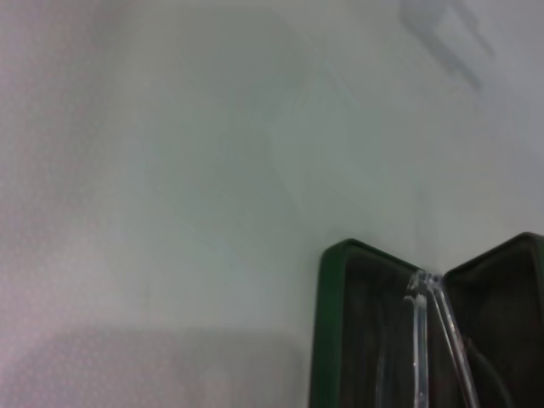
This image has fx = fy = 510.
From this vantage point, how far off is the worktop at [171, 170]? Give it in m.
0.207 m
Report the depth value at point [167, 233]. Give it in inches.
7.7 in
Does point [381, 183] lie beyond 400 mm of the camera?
Nope
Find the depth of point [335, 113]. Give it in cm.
28.6 cm
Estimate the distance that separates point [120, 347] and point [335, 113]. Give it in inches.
6.8 in
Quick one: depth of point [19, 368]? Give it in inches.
5.9 in
